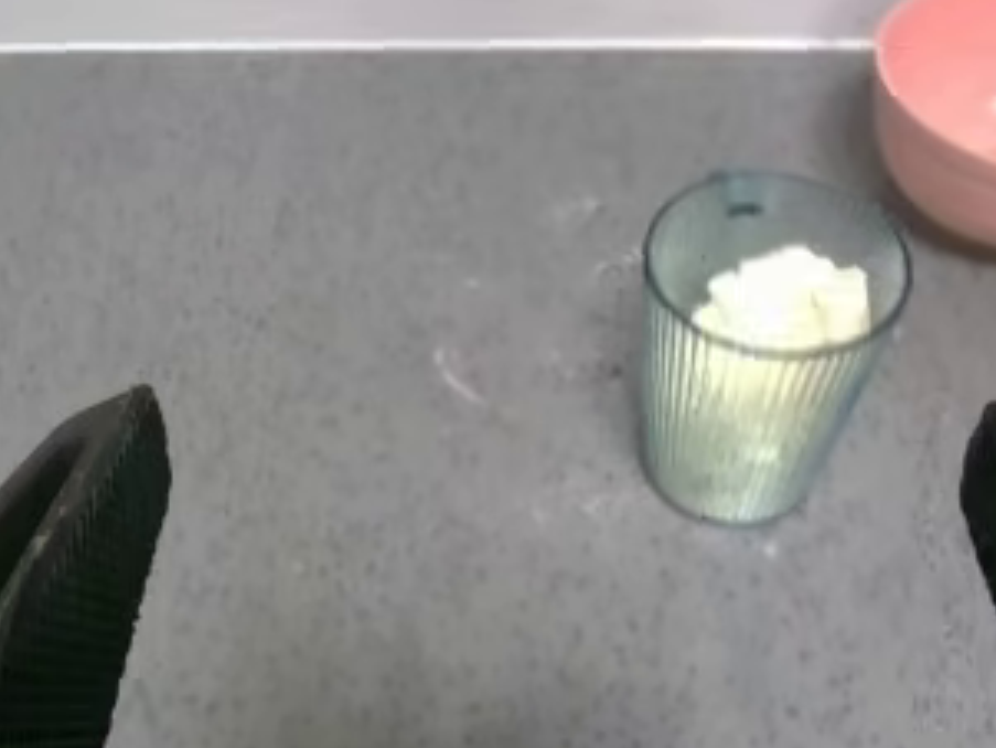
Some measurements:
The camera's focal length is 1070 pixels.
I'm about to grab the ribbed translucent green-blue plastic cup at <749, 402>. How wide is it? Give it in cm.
~7.1 centimeters
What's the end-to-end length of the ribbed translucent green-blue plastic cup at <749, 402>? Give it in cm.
~12.4 centimeters
